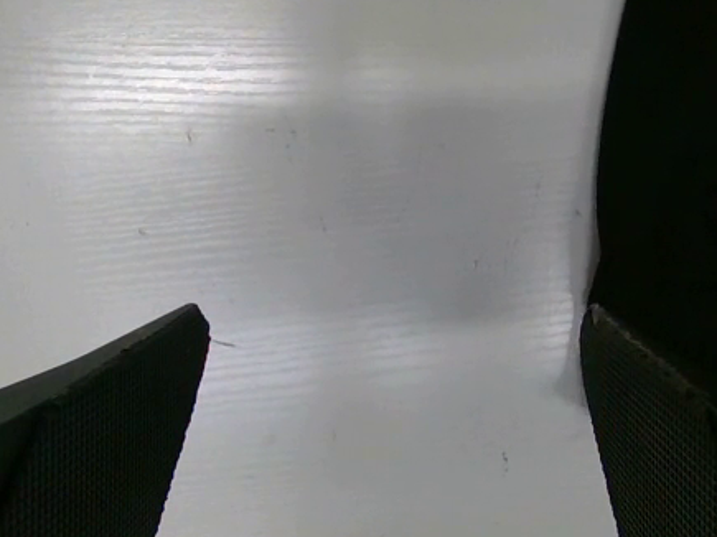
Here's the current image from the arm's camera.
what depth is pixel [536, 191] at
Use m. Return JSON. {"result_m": 0.275}
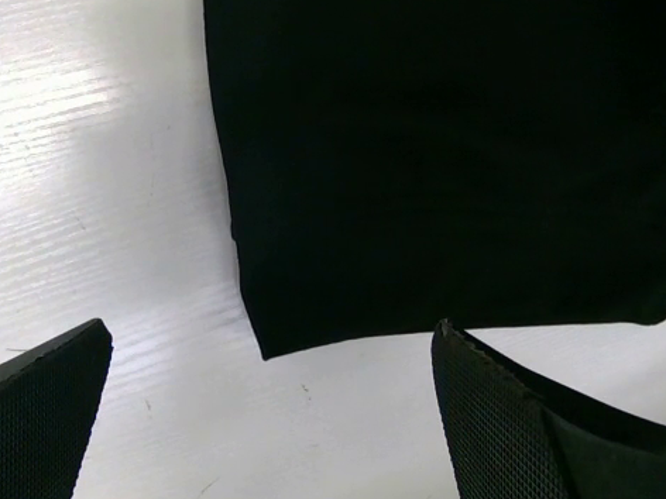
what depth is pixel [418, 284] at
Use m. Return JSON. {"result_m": 0.304}
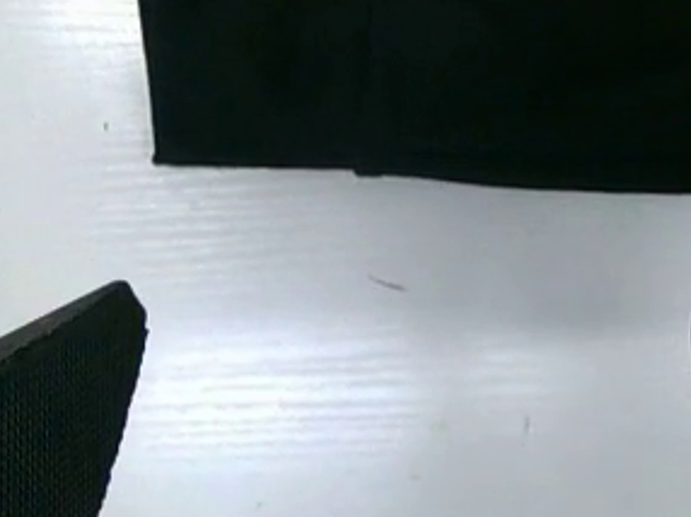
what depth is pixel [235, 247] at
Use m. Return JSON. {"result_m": 0.303}
